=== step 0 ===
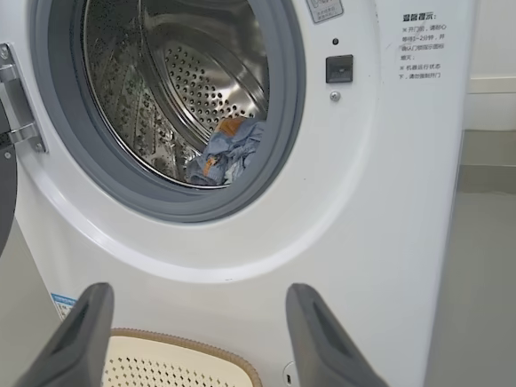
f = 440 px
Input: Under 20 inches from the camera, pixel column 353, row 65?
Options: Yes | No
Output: Yes
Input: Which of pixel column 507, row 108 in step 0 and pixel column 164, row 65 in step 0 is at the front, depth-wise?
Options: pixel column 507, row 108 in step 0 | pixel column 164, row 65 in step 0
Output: pixel column 164, row 65 in step 0
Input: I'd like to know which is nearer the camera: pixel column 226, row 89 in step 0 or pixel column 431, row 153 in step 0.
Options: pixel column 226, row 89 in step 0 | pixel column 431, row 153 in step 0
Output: pixel column 431, row 153 in step 0
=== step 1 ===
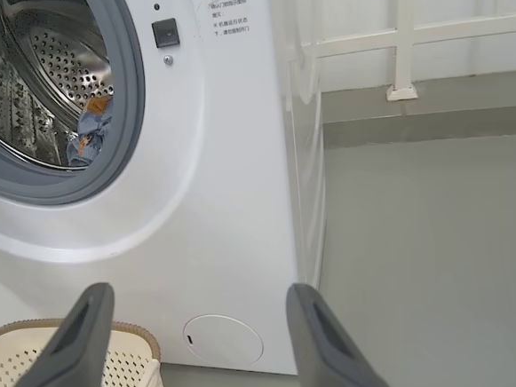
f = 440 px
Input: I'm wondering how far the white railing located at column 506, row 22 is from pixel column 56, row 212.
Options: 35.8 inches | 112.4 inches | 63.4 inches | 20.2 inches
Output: 35.8 inches
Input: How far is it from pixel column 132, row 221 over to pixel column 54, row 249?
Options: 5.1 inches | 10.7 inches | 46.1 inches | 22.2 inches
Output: 5.1 inches
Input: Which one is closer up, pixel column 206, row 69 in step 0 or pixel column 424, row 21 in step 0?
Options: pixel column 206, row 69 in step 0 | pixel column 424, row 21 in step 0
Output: pixel column 424, row 21 in step 0
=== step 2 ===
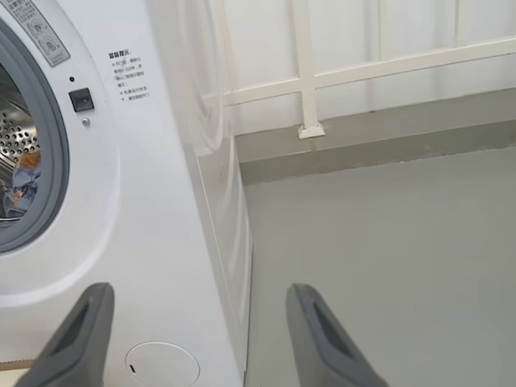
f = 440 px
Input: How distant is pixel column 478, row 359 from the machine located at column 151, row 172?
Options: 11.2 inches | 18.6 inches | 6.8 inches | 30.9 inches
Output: 18.6 inches
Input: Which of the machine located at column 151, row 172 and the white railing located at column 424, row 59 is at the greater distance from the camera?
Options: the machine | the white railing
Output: the white railing
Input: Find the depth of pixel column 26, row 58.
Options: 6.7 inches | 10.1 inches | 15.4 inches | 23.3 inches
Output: 15.4 inches
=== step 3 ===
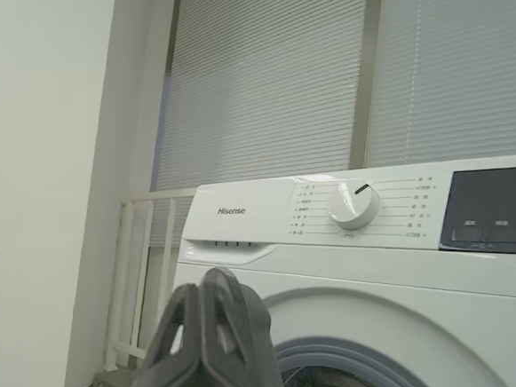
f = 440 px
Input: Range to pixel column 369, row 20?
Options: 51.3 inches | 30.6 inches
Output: 51.3 inches
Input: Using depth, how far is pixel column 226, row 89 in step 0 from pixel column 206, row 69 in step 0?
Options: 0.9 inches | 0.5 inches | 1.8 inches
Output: 1.8 inches
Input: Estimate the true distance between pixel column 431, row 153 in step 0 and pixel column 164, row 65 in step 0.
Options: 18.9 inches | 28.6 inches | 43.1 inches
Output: 18.9 inches
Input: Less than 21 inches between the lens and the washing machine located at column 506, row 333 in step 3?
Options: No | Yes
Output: Yes
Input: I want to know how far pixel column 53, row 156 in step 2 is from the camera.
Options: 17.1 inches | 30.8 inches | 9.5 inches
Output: 17.1 inches
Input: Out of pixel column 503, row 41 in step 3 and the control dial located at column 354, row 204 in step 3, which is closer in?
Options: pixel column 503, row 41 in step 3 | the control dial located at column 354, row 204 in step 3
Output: the control dial located at column 354, row 204 in step 3
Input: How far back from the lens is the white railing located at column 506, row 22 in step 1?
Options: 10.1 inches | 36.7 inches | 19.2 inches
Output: 36.7 inches
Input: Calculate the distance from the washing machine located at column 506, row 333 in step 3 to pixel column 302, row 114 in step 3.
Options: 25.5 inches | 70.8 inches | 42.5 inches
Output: 42.5 inches
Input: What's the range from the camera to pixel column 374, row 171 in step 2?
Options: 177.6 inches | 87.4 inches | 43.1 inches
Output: 43.1 inches
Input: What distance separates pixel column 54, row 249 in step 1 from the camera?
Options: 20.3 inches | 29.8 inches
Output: 20.3 inches
